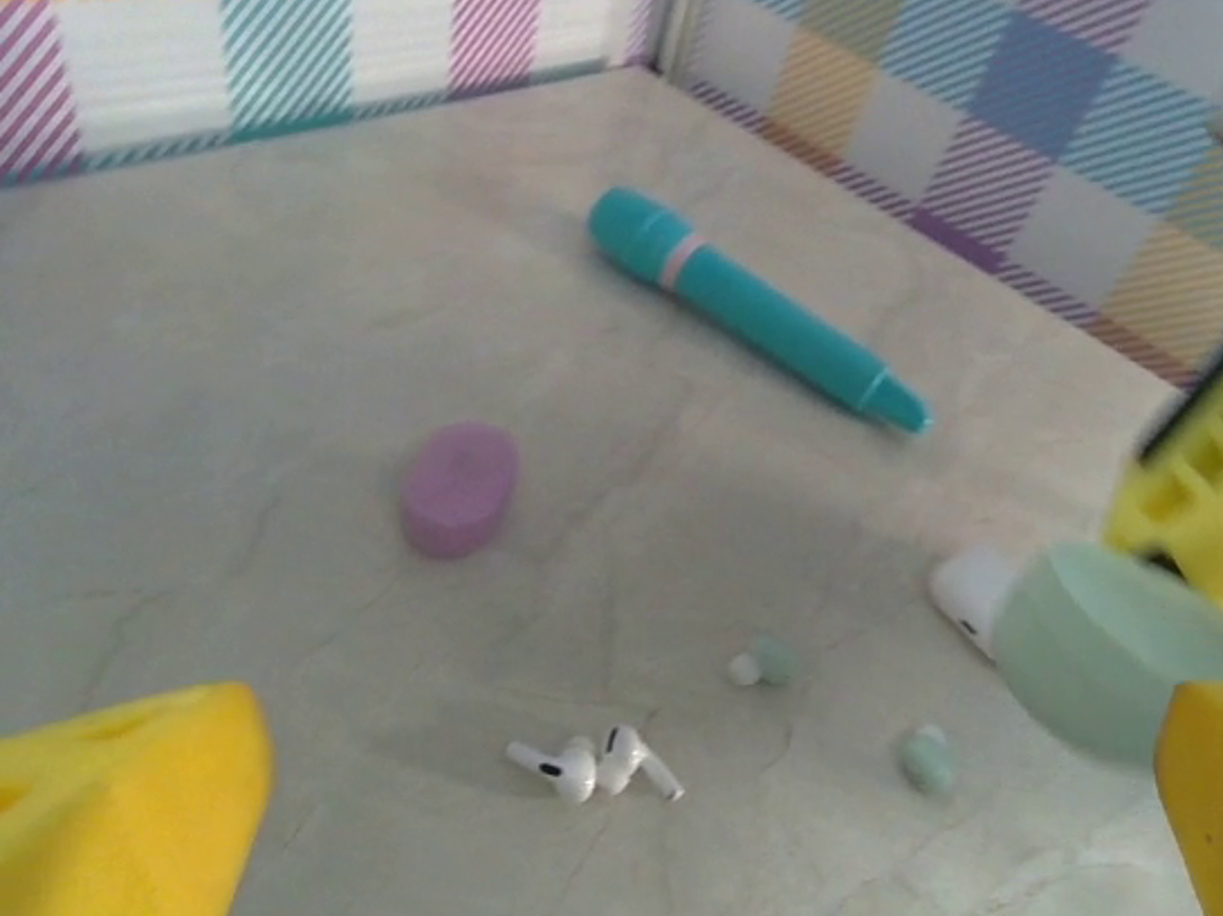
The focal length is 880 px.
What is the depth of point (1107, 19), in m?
0.641
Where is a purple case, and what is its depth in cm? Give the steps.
Position in the image: (461, 490)
Edge pixels: (434, 557), (479, 423)
Span in the image = √((479 - 434)² + (557 - 423)²) = 141 px
True span ≈ 6.1 cm
Depth = focal length × true span / span in the image = 880 × 6.1 / 141 = 38.1 cm
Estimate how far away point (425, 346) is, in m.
0.449
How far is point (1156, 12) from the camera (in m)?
0.621
